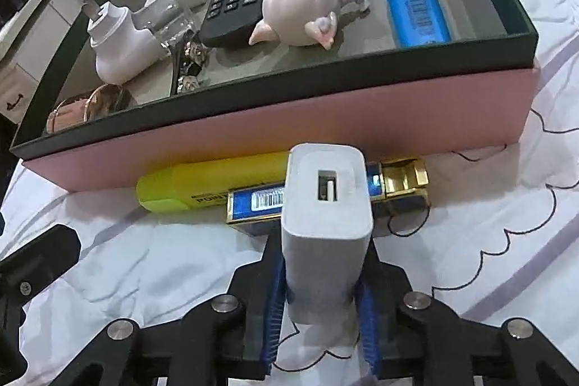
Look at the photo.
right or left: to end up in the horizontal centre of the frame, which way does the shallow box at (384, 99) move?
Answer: Left.
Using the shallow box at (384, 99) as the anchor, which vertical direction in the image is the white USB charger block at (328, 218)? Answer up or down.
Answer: Down.
